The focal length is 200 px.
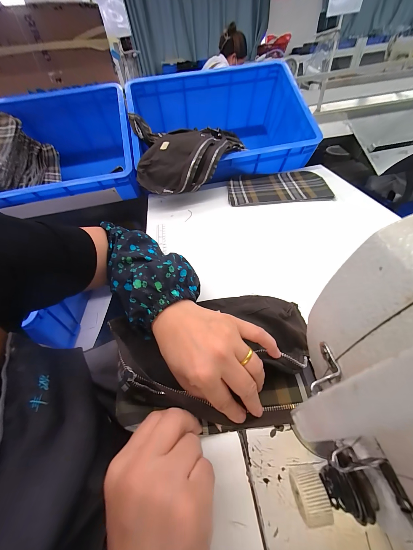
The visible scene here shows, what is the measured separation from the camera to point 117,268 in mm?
293

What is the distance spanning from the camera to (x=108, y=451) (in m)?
0.303

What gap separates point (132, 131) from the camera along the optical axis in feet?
1.779

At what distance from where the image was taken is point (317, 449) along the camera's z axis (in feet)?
0.639

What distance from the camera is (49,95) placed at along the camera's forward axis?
0.600 meters

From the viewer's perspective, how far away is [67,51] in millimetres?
629

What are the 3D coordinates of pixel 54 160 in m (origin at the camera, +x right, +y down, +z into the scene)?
(-0.484, -0.365, 0.635)

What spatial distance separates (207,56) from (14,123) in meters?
1.921

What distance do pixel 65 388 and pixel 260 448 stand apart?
26.4 cm

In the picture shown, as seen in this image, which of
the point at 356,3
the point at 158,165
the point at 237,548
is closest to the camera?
the point at 237,548

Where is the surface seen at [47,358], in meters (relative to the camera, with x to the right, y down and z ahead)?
(-0.210, 0.110, 0.263)

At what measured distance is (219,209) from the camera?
50.8cm

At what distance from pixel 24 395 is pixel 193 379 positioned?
0.202m

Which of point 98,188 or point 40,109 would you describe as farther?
point 40,109

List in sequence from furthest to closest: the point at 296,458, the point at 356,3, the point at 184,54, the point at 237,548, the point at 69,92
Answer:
the point at 184,54 > the point at 356,3 > the point at 69,92 > the point at 296,458 > the point at 237,548

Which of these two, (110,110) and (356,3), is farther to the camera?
(356,3)

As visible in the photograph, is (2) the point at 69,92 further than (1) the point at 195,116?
No

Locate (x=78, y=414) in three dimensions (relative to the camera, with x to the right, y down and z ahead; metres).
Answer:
(-0.183, 0.199, 0.285)

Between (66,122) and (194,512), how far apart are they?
0.945 meters

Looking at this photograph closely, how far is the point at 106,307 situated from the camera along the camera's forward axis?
77.4 cm

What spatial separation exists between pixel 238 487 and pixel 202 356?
12.8 centimetres

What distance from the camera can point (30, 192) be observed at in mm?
503

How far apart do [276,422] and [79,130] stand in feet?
3.055
